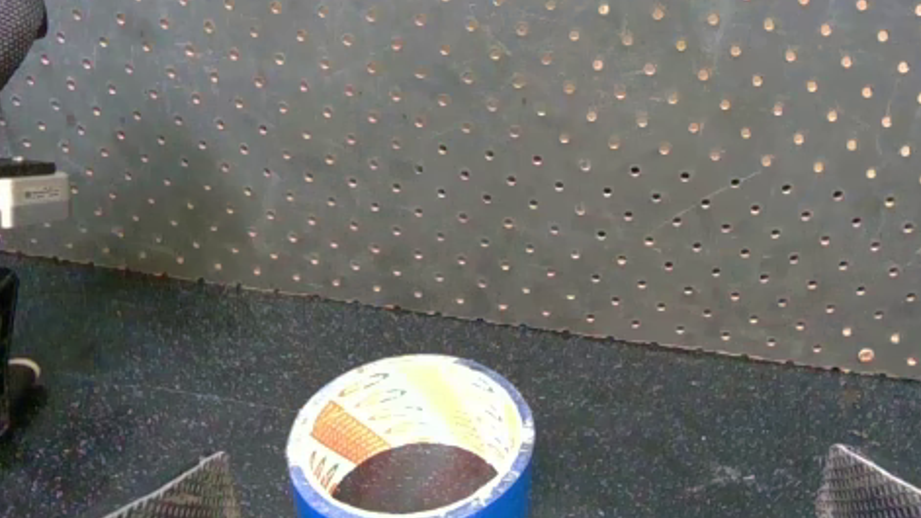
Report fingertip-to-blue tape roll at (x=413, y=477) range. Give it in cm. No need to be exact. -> 20
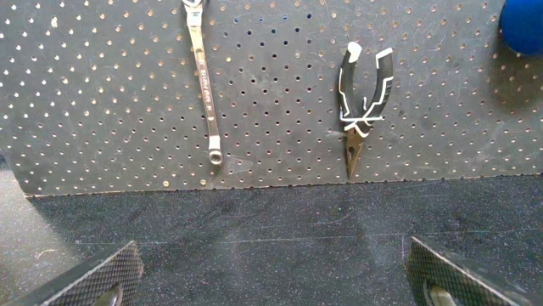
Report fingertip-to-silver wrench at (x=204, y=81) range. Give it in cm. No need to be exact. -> 25
